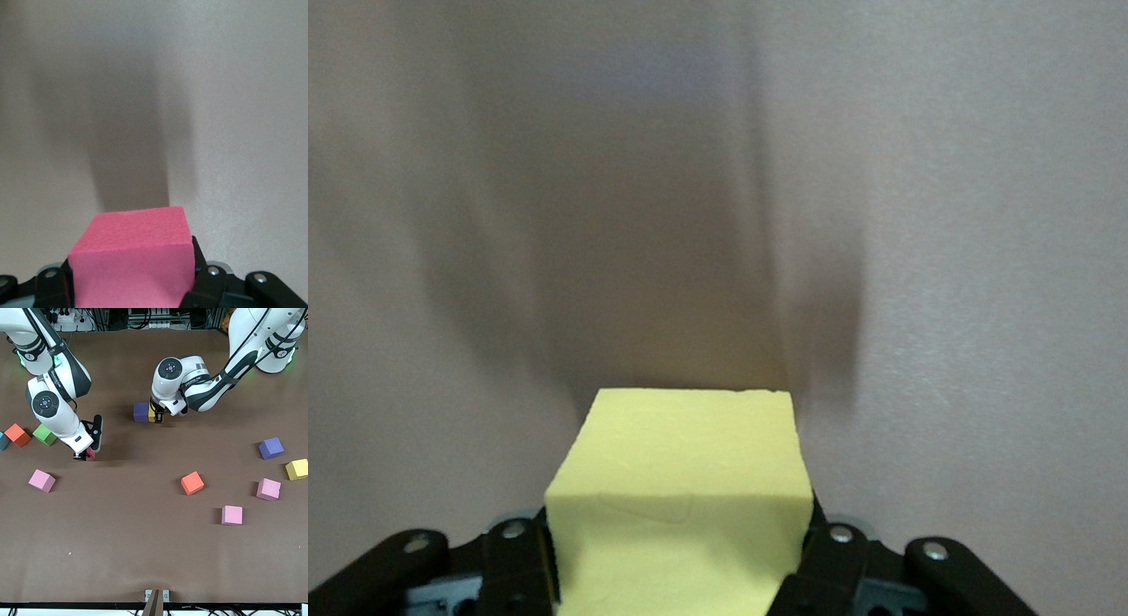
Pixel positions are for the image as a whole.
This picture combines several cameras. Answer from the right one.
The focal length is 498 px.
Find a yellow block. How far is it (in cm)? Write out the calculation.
Pixel: (680, 507)
Edge pixels: (546, 502), (812, 502)
Apparent size = 812 - 546 = 266 px
Physical size: about 5.8 cm
Depth = focal length * physical size / apparent size = 498 * 5.8 / 266 = 10.9 cm
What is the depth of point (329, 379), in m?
0.189
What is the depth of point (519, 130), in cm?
15.2
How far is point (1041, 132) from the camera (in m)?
0.132
